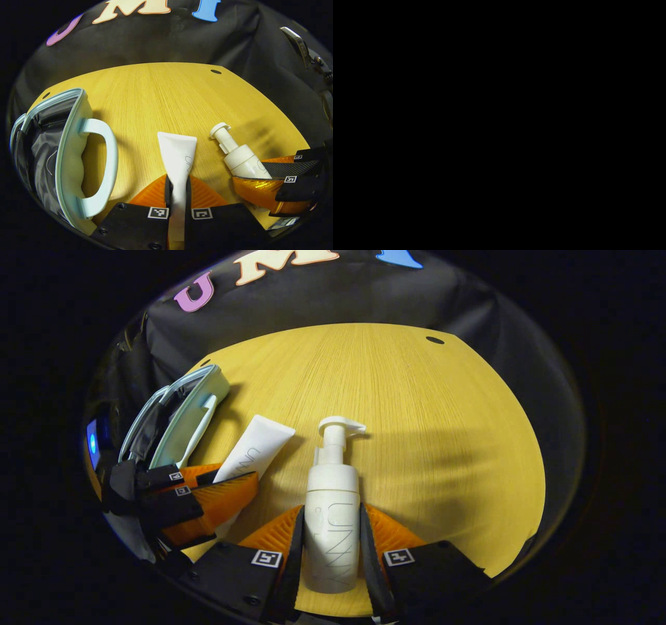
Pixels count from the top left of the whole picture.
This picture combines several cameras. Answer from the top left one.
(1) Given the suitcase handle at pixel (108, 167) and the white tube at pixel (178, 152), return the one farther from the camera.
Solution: the white tube
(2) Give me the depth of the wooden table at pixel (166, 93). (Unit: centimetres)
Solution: 29.3 cm
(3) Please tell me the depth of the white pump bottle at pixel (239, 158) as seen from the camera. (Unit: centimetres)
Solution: 12.6 cm
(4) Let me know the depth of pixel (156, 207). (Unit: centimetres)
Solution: 7.1 cm
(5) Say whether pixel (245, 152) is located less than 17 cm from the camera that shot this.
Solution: yes
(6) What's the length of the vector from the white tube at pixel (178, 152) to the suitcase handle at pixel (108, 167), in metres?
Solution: 0.093 m
